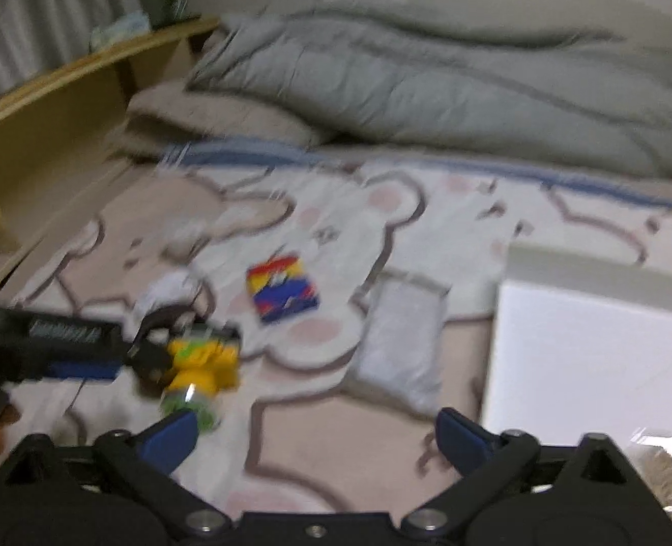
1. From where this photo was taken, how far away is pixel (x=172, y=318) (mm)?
approximately 303 millimeters
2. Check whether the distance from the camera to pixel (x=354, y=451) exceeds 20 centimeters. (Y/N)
Y
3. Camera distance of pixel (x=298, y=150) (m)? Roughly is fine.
approximately 0.68 meters
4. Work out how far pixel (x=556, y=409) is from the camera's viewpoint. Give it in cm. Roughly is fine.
approximately 25 centimeters
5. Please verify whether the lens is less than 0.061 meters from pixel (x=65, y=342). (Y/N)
N
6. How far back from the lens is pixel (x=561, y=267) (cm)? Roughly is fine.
approximately 33 centimeters
